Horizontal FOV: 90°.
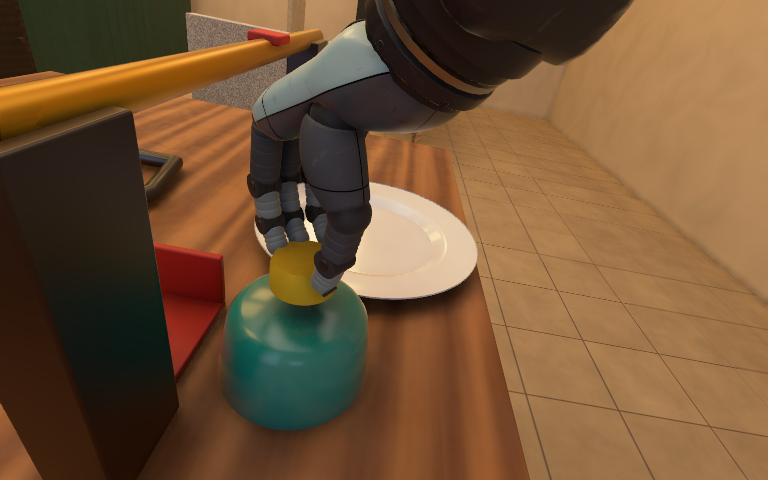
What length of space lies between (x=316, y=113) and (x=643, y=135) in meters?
4.03

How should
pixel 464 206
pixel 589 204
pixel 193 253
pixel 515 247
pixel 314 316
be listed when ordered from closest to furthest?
pixel 314 316 → pixel 193 253 → pixel 515 247 → pixel 464 206 → pixel 589 204

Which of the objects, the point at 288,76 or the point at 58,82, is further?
the point at 288,76

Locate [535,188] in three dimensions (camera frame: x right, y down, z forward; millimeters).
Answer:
(1187, -403, 3006)

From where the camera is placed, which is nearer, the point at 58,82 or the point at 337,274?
the point at 58,82

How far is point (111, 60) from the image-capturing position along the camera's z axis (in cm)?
371.1

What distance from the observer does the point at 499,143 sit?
156.81 inches

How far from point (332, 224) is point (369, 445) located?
0.15m

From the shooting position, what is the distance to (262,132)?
20.9 centimetres

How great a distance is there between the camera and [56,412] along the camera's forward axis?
156 millimetres

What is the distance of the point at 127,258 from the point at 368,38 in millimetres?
134

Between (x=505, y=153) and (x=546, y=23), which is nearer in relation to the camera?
(x=546, y=23)

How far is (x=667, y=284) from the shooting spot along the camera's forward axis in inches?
81.78

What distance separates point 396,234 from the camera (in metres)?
0.48

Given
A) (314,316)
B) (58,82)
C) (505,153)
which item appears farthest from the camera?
(505,153)

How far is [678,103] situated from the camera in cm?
301.8

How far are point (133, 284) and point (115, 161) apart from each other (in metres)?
0.06

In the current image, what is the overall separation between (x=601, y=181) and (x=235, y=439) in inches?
153.64

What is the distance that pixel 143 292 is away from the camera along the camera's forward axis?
0.18 metres

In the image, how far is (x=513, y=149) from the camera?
3880 millimetres

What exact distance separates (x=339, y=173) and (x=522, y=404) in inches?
50.81

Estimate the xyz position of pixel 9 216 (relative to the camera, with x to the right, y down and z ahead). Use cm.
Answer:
(-10.6, -0.7, 10.9)

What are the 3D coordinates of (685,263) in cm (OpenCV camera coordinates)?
(183.8, 14.3, 234.0)
